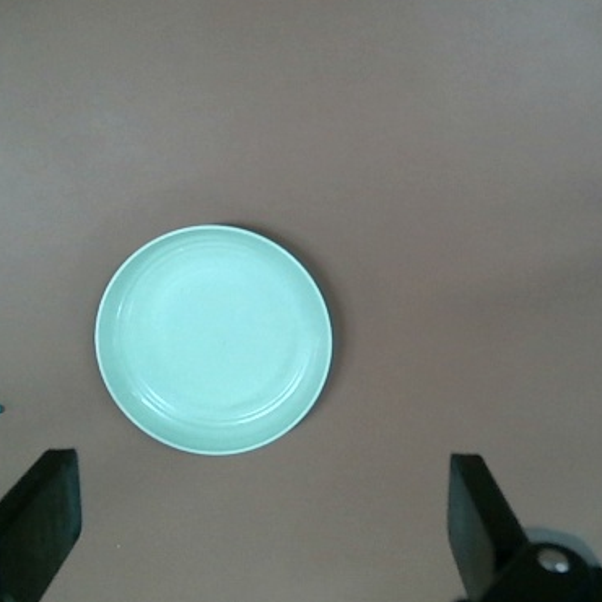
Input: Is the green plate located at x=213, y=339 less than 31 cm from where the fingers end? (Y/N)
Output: N
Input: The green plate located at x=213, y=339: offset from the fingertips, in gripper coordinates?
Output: left by 7.1 cm, down by 7.2 cm, forward by 37.9 cm
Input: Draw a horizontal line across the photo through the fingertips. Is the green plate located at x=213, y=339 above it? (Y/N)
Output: Y
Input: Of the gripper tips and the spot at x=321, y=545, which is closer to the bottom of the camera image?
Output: the spot at x=321, y=545
